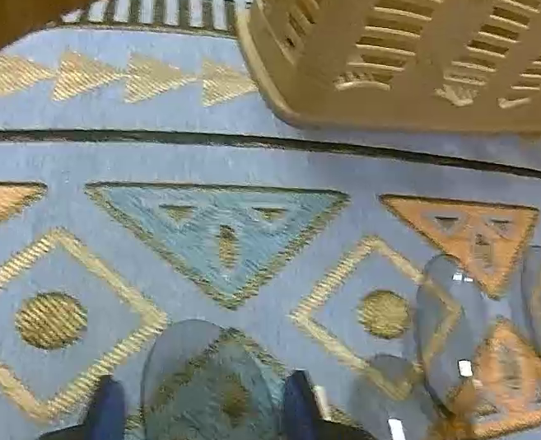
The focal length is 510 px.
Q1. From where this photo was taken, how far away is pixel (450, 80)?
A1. 19.1 cm.

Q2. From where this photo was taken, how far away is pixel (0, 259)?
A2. 13.4 cm.

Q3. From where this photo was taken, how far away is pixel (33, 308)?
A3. 13.0 cm.

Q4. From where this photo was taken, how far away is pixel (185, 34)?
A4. 20.6 cm.

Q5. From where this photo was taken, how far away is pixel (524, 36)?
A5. 17.5 cm.

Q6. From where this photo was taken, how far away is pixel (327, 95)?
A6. 18.6 cm.

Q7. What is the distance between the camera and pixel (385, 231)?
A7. 18.0 cm.

